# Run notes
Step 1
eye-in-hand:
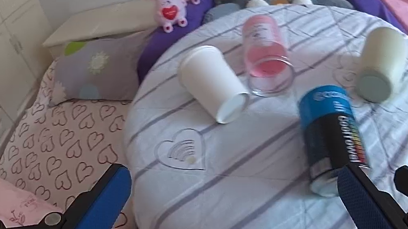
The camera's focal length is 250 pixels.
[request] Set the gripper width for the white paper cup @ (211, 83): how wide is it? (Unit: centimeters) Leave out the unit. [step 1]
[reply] 6.3
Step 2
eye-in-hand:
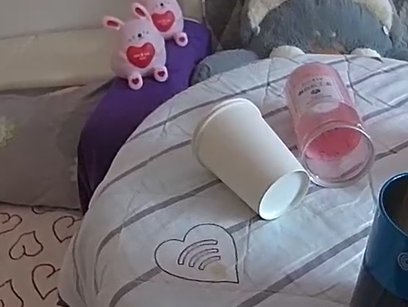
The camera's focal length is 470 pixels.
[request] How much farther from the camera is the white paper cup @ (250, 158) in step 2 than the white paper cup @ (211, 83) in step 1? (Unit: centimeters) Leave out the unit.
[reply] 6.2
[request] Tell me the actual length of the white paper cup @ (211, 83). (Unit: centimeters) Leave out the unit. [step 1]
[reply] 11.2
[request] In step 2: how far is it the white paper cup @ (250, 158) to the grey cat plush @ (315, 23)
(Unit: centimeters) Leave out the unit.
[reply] 79.1
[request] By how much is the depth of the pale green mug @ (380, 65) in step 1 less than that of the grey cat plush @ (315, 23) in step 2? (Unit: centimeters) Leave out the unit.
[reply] 71.4
